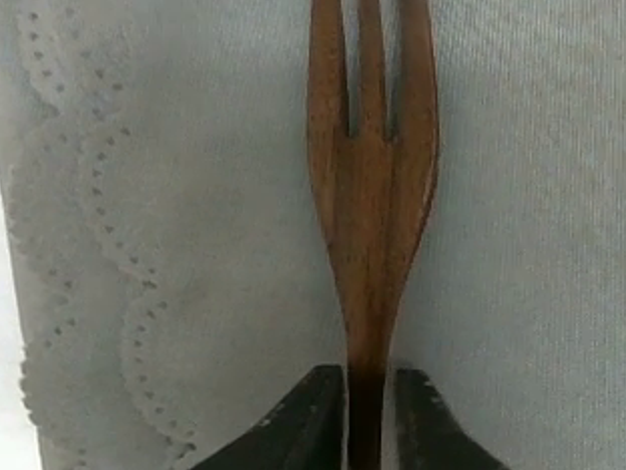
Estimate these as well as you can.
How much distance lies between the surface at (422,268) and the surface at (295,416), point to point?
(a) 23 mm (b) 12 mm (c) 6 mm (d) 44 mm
(d) 44 mm
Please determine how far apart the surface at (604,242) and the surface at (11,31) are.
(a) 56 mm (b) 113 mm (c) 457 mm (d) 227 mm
(b) 113 mm
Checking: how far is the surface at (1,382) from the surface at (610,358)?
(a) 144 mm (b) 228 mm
(a) 144 mm
